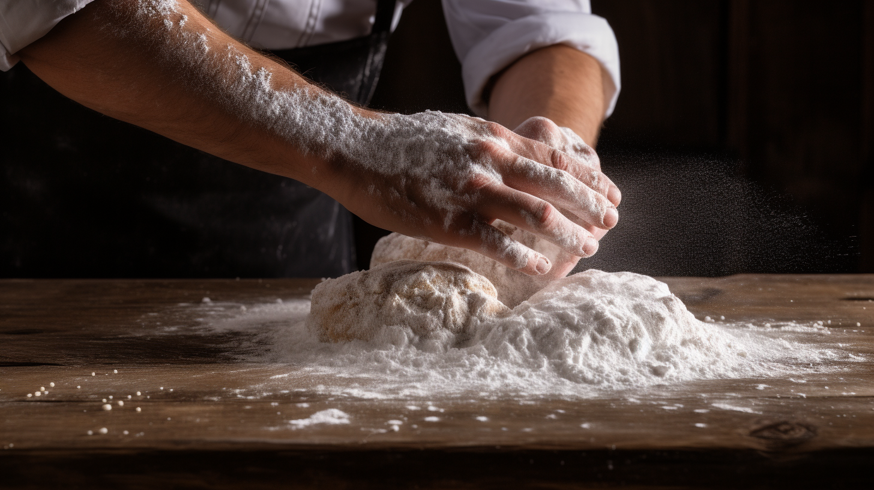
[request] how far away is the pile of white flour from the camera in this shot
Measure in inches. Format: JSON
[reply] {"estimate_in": 21.3}
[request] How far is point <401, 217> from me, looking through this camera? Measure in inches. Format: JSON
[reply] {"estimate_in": 23.3}
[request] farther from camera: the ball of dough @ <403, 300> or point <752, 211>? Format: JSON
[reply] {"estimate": "point <752, 211>"}
